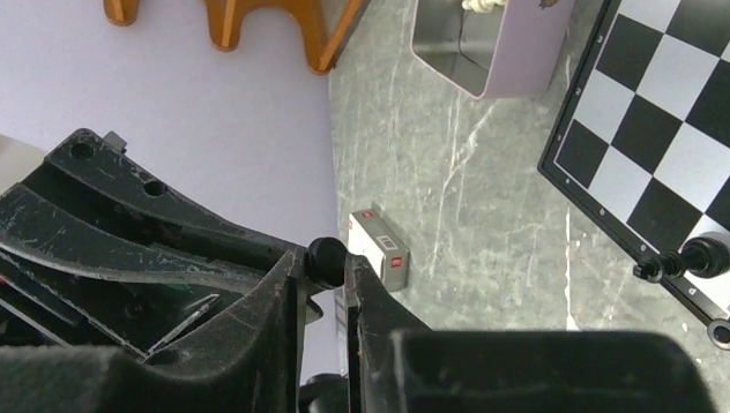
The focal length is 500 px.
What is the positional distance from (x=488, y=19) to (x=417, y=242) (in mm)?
251

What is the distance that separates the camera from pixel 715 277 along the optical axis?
237mm

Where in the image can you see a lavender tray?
(497, 6)

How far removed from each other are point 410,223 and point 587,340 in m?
0.535

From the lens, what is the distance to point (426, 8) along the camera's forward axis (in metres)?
0.404

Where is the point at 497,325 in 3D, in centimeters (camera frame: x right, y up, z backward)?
(11.3, -10.3, -43.6)

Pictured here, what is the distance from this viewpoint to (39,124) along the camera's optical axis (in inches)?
25.77

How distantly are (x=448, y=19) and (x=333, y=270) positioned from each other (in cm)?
33.0

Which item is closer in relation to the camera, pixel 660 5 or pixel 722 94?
pixel 722 94

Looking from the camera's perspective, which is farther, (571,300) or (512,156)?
(512,156)

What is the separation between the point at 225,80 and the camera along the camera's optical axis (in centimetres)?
73.9

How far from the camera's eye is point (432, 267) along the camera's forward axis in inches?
20.99

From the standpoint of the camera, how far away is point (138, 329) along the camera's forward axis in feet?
0.601

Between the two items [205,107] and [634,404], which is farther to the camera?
[205,107]

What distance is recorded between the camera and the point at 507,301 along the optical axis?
0.418 m

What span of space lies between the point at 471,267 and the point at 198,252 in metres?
0.329

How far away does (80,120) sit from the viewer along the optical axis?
67.2 cm

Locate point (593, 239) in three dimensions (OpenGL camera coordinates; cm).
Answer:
(14.6, -2.1, -32.6)
